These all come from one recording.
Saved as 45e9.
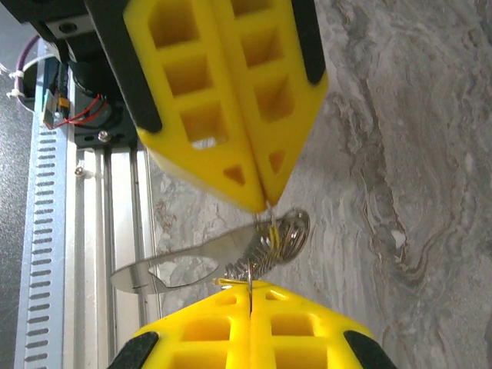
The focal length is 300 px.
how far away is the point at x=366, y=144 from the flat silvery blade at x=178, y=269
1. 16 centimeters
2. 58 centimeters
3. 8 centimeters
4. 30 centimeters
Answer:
4
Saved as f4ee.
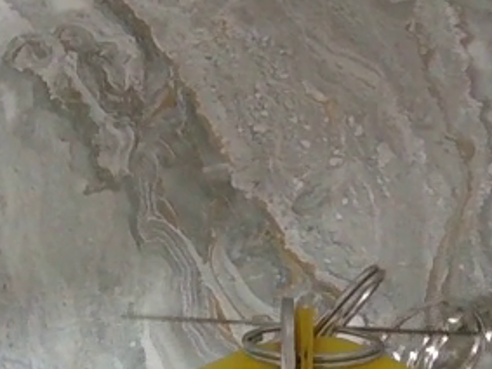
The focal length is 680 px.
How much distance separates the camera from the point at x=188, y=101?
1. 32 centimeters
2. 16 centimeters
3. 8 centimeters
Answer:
1
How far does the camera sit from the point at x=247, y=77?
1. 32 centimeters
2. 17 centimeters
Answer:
1
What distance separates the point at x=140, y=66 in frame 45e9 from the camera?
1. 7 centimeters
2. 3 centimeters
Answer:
1
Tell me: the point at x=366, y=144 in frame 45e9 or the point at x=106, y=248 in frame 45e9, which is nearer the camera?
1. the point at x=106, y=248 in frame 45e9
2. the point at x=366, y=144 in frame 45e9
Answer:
1
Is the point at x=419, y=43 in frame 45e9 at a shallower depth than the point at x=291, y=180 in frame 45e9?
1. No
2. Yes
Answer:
1
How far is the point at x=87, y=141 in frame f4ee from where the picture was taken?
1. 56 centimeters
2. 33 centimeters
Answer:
2
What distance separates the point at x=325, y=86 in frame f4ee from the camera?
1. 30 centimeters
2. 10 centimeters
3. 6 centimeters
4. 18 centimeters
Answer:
1
